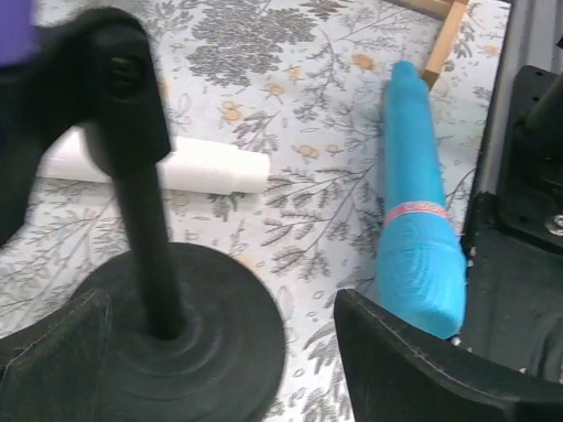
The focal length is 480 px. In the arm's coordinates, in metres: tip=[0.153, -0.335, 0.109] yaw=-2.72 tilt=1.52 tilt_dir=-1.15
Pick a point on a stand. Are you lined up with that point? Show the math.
Stand: pixel (195, 366)
Where the gripper would land if lowered straight down: (206, 386)
Gap right in the picture ≈ -0.005 m
Gap up in the picture ≈ 0.009 m
Picture right, in the arm's axes = (cos(yaw), sin(yaw)) = (cos(-2.72), sin(-2.72)) = (-0.912, -0.409)
Picture up, in the arm's axes = (-sin(yaw), cos(yaw)) = (0.409, -0.912)
Move = gap right * picture right + gap up * picture up = -0.005 * (-0.912, -0.409) + 0.009 * (0.409, -0.912) = (0.008, -0.006) m
New position = tip + move = (0.153, -0.335) + (0.008, -0.006) = (0.161, -0.341) m
Length of the move = sqrt(0.008^2 + (-0.006)^2) = 0.010 m
Lined up (within 0.02 m)? 0.010 < 0.02, so yes
